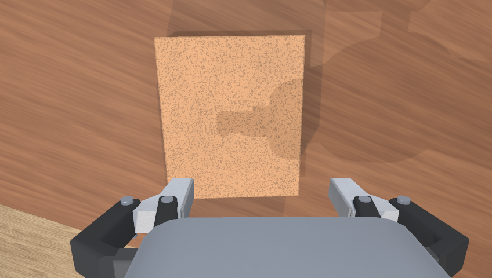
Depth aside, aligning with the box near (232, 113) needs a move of 0.015 metres left and 0.012 metres up.
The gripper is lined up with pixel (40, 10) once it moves 0.164 metres left and 0.086 metres up.
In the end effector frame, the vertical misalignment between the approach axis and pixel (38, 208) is 0.086 metres down.
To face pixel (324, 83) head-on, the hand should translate 0.063 metres right and 0.028 metres up.
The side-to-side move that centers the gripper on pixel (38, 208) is 0.198 metres left.
